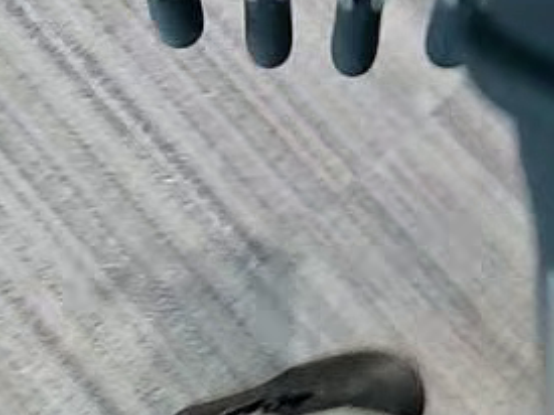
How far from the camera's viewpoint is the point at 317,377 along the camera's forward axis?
0.440m

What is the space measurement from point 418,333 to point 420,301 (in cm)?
2.3

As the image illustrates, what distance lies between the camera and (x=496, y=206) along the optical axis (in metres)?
0.471

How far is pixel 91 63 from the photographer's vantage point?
0.476 metres

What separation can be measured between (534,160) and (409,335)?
411mm

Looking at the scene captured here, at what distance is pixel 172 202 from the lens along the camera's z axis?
0.466m

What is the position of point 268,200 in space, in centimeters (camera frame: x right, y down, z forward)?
(-0.5, -0.6, 46.8)

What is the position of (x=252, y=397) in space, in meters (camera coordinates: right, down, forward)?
(-0.014, 0.125, 0.437)

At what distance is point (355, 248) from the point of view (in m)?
0.465

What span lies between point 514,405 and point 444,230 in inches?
5.36

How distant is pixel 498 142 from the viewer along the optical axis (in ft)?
1.566

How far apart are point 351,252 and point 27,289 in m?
0.221

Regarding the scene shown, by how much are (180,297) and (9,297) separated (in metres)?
0.110

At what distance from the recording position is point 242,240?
46.4 centimetres

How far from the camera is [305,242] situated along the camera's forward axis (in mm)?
465

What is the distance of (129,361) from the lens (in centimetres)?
45.2

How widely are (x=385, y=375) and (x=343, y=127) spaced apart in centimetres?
18.2

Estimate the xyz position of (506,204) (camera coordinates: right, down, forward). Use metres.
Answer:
(0.178, -0.002, 0.472)
